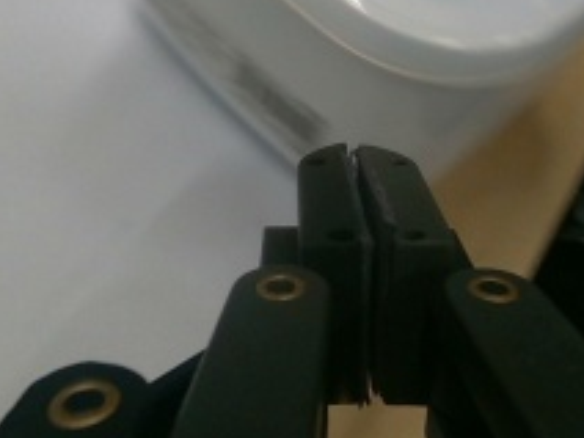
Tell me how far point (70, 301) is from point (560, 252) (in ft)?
0.580

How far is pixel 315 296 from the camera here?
2.94 inches

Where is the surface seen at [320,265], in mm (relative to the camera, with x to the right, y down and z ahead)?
(4, 7, 85)

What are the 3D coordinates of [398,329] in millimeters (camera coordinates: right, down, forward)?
(15, 15, 83)

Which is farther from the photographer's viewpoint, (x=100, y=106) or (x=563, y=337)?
(x=100, y=106)

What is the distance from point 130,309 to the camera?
0.133m

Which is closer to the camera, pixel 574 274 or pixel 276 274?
pixel 276 274

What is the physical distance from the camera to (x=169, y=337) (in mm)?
131

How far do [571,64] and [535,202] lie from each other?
0.067 meters

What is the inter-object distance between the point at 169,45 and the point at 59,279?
7.5 centimetres

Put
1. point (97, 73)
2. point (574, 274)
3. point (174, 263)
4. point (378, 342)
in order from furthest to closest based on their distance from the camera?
point (574, 274) → point (97, 73) → point (174, 263) → point (378, 342)

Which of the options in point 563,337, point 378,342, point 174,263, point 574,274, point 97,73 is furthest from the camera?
point 574,274

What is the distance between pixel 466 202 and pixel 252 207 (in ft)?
0.233

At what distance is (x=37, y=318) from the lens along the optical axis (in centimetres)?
12.9

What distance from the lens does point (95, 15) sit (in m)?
0.171

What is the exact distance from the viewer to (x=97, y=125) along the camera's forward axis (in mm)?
154

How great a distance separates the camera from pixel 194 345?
13.2cm

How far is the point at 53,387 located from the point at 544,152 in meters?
0.177

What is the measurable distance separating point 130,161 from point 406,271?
9.1cm

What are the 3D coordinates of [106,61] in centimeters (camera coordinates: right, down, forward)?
(-5.1, -4.3, 16.4)

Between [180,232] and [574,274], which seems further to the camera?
[574,274]

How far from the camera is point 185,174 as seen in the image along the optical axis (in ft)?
0.498

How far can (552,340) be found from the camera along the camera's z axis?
0.209 ft
